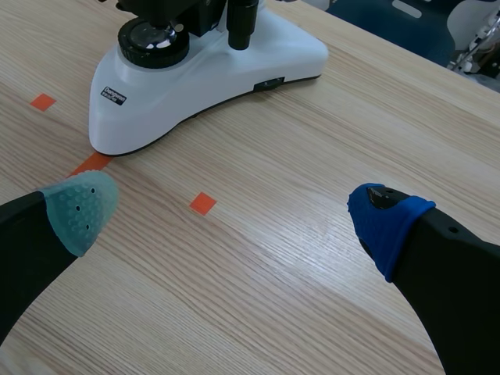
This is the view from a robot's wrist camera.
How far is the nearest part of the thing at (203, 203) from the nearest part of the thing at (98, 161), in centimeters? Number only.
10

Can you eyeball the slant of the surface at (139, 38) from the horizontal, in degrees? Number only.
5

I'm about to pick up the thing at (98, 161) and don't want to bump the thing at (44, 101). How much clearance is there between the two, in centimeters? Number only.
8

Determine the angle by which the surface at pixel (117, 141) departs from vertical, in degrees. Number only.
21

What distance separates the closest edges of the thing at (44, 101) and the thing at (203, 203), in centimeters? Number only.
20

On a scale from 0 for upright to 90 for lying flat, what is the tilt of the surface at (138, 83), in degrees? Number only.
52

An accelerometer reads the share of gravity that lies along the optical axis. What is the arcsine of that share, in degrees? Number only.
61

